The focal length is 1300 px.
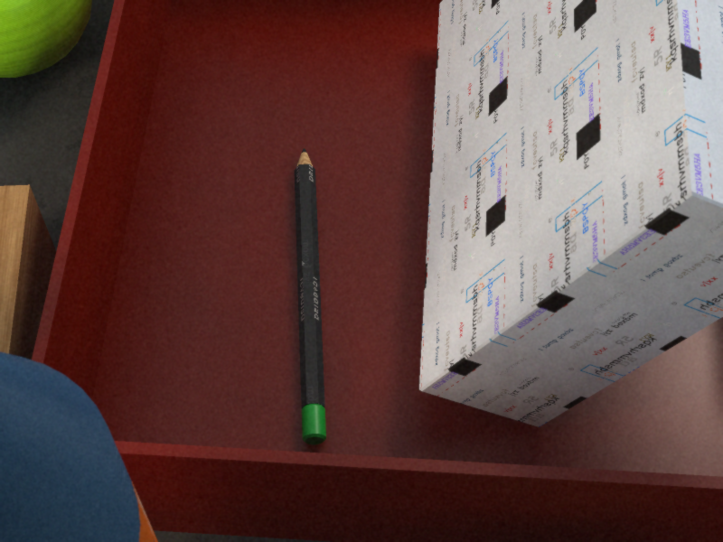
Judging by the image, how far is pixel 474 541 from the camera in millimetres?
496

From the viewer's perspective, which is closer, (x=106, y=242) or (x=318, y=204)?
(x=106, y=242)

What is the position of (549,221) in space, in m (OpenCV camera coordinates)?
(0.066, -0.017, 0.455)

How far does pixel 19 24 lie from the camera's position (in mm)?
582

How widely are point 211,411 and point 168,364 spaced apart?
0.029 meters

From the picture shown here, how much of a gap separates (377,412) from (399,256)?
0.077 metres

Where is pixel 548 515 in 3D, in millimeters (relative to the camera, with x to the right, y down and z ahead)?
(67, 88, 468)

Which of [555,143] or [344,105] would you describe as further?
[344,105]

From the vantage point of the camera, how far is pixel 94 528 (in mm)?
313

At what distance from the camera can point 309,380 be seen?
0.531m

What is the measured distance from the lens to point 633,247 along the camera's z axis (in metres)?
0.410

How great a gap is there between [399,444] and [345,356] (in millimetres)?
46

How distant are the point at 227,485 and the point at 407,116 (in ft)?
0.728

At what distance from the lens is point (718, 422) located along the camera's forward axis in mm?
528

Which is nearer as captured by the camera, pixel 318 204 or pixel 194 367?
pixel 194 367

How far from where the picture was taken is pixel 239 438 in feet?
1.732

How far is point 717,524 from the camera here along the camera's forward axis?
464mm

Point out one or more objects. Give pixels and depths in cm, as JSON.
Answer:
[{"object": "pencil", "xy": [309, 303], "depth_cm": 55.0}]
